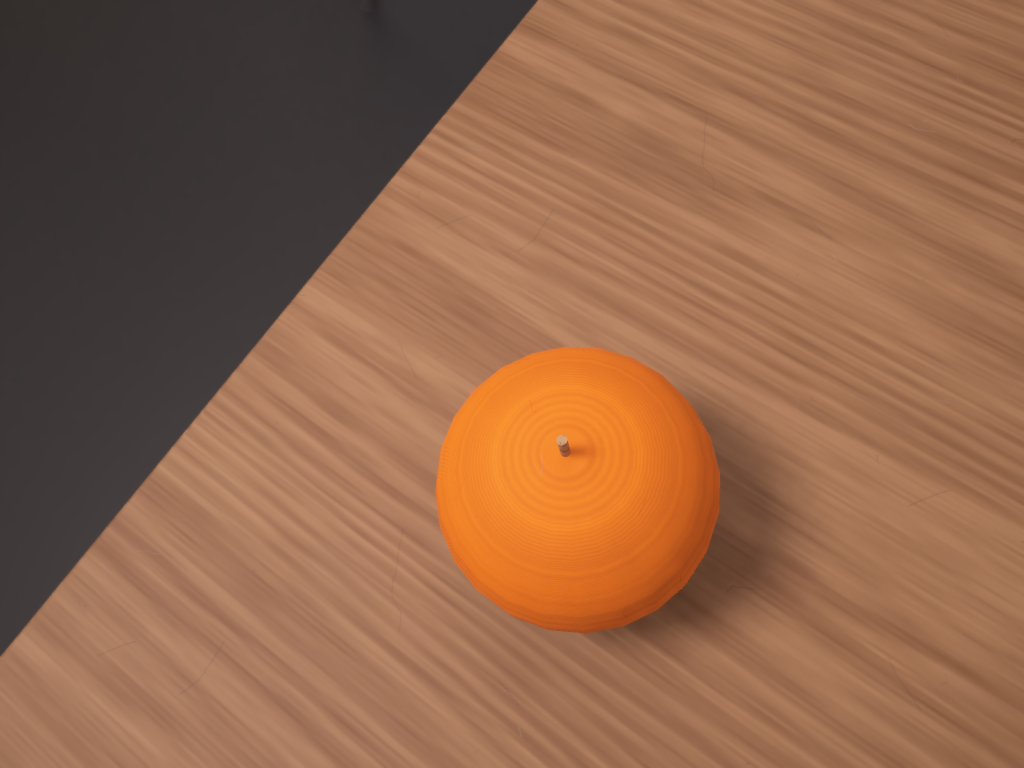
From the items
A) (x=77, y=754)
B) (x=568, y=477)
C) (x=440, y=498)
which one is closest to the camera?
(x=568, y=477)

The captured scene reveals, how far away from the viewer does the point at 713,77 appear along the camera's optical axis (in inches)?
12.90

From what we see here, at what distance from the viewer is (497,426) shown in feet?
0.724

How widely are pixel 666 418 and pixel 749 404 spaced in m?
0.073

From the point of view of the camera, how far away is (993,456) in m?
0.267

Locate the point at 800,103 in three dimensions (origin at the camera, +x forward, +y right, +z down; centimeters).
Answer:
(31.9, 10.4, -10.1)

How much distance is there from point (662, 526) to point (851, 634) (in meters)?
0.085

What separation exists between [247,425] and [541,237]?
122 mm

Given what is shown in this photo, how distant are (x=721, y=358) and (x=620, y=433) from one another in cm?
9.0

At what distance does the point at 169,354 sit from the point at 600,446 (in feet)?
3.590

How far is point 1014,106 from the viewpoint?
307 mm

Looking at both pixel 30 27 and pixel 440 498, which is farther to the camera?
pixel 30 27

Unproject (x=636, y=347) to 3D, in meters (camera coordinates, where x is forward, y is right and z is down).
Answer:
(0.295, 0.041, -0.012)

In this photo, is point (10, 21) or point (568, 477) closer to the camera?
point (568, 477)

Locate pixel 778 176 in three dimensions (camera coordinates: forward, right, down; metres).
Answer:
(0.310, 0.093, -0.073)

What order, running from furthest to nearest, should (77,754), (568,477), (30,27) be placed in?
1. (30,27)
2. (77,754)
3. (568,477)

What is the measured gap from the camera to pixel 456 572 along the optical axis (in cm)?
27.8

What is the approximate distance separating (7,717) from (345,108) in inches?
44.70

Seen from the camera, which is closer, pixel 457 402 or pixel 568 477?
pixel 568 477

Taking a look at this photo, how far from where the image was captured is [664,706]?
25.6 cm

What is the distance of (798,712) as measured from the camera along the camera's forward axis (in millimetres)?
251

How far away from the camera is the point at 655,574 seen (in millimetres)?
216

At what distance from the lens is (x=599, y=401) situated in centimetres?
21.8
